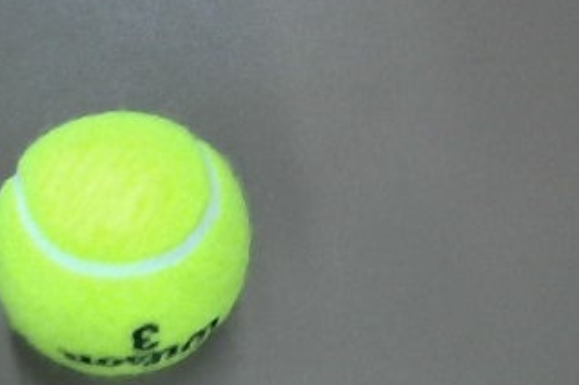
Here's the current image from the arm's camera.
For this image, determine the depth of the tennis ball.
[A] 8 inches
[B] 2 inches
[C] 15 inches
[D] 4 inches
[A]

Tell me if the tennis ball is wider than 5 inches.
[A] Yes
[B] No
[B]

